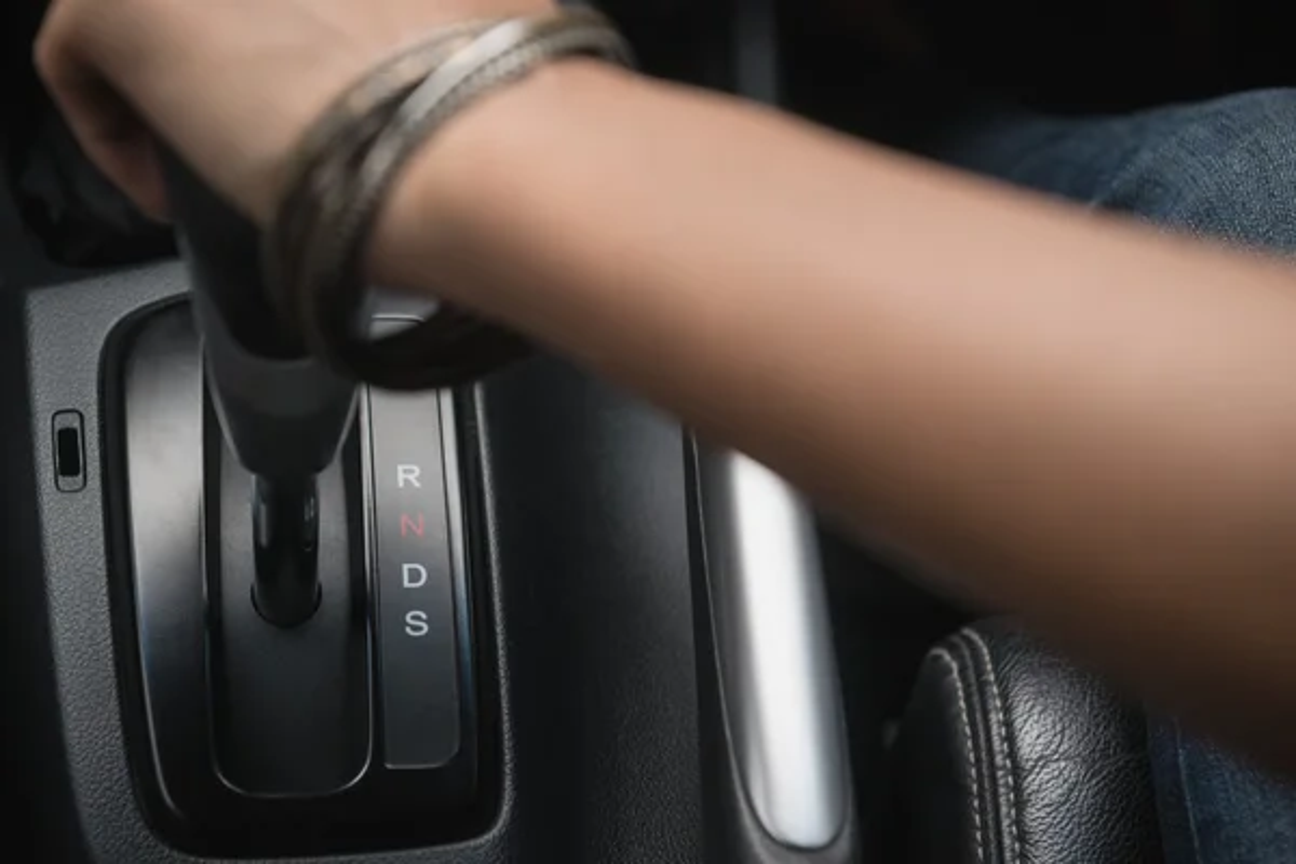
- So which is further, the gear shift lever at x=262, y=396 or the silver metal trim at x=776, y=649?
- the silver metal trim
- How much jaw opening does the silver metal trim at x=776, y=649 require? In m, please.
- approximately 0.03 meters
